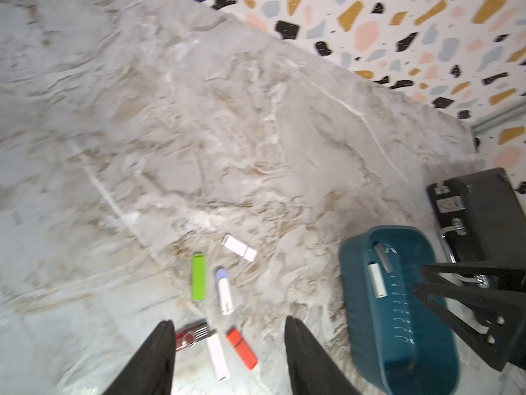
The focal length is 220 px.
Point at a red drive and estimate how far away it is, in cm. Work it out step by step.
Location: (233, 336)
Endpoints: (230, 331), (254, 366)
Size in the image = √((254 - 230)² + (366 - 331)²) = 42 px
Physical size ≈ 5.7 cm
Distance = focal length · physical size / size in the image = 220 · 5.7 / 42 = 29.9 cm
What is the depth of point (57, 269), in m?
0.273
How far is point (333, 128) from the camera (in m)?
0.475
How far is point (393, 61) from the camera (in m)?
0.536
